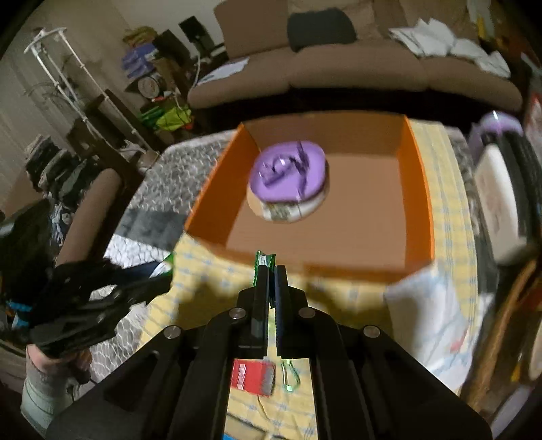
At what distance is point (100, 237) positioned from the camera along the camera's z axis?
31.29 inches

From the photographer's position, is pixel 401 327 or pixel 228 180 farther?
pixel 228 180

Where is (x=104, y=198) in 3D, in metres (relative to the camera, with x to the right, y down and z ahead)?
(-0.829, -0.100, 0.811)

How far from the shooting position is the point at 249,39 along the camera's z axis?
103.7 cm

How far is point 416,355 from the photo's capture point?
143mm

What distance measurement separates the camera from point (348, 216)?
0.305 meters

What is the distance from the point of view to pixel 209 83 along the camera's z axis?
3.111 feet

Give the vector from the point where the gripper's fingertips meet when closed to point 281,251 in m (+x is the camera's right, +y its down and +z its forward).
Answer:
(0.018, 0.013, 0.185)

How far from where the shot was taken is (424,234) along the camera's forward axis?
0.178 metres

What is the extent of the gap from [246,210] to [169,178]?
12.41 inches

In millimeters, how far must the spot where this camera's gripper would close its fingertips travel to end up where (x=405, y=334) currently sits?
171

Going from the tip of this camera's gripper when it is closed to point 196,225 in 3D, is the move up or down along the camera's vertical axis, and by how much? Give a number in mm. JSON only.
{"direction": "up", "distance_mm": 27}

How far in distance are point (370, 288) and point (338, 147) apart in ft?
0.832

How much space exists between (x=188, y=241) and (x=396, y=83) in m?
0.920

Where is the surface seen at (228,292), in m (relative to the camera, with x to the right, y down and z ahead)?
(-0.063, 0.116, 0.307)

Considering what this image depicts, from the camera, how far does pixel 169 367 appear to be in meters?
0.048

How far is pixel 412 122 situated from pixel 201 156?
0.548m

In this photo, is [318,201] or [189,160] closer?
[318,201]

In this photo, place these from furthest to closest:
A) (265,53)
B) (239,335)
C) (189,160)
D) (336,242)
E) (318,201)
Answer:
(265,53) → (189,160) → (318,201) → (336,242) → (239,335)

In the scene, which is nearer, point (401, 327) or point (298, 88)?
point (401, 327)

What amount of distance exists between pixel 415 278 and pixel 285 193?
9.35 inches

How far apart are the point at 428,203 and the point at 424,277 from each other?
7.8 cm

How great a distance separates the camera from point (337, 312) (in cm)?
24.1

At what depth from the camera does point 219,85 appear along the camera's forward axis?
91.1cm

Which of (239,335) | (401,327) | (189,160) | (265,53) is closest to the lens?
(239,335)

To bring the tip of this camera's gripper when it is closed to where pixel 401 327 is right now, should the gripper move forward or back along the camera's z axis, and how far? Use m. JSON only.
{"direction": "forward", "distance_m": 0.039}

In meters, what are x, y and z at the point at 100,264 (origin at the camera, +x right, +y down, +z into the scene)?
(-0.165, 0.045, 0.152)
